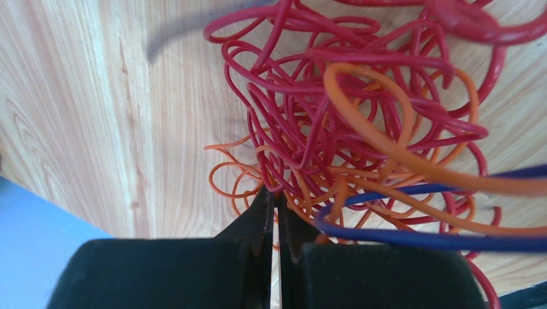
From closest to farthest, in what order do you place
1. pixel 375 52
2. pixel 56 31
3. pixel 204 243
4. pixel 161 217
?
pixel 204 243 < pixel 375 52 < pixel 56 31 < pixel 161 217

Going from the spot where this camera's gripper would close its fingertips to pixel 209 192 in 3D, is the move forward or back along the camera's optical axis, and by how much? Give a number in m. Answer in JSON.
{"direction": "forward", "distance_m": 0.053}

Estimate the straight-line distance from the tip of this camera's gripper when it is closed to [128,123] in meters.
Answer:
0.11

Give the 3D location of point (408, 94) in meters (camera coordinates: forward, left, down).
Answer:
(0.089, -0.042, -0.020)

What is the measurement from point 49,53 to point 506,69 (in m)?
0.23

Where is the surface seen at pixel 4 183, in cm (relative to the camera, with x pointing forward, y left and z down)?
(37.0, 36.9, 3.5)

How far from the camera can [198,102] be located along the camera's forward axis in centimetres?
14.9

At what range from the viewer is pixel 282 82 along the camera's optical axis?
0.332ft

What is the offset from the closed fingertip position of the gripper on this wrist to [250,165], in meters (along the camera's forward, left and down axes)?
(0.016, 0.016, -0.014)

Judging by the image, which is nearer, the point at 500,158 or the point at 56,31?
the point at 500,158

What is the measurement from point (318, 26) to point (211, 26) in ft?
0.16

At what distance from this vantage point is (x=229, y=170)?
0.18 m

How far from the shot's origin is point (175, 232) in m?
0.27

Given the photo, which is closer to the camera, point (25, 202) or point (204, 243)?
point (204, 243)

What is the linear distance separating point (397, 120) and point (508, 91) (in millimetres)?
37

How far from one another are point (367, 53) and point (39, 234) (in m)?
0.45

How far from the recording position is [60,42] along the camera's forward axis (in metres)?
0.16

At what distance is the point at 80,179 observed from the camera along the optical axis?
0.27 metres

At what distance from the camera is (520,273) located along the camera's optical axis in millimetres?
144

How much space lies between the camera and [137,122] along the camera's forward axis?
0.18m

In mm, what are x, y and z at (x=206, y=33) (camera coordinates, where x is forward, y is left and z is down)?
(117, 31, -53)

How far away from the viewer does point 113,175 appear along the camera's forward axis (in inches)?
9.47

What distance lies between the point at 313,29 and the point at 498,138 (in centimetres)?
8.1

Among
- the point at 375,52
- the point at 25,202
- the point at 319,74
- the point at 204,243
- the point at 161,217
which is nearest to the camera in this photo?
the point at 204,243

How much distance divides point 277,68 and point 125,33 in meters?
0.09

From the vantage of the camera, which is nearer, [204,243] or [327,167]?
[204,243]

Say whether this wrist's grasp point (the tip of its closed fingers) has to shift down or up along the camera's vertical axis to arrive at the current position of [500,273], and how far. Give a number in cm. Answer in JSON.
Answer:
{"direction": "down", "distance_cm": 4.4}
